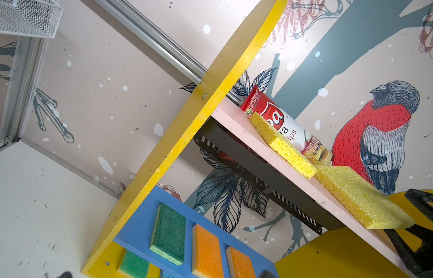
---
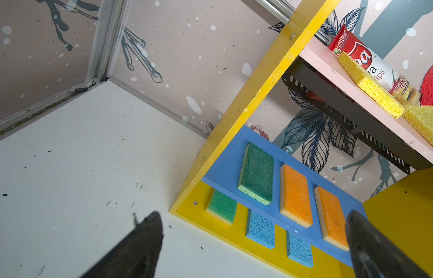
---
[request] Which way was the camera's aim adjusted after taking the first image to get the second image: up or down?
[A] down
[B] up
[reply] [A] down
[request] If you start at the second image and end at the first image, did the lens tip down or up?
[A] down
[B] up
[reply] [B] up
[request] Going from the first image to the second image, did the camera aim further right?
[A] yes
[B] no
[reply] [B] no
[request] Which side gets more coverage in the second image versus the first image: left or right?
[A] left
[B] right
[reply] [A] left
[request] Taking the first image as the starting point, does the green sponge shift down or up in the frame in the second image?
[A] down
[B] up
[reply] [B] up
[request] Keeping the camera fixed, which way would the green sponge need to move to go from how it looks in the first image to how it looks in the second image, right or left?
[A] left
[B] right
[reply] [B] right
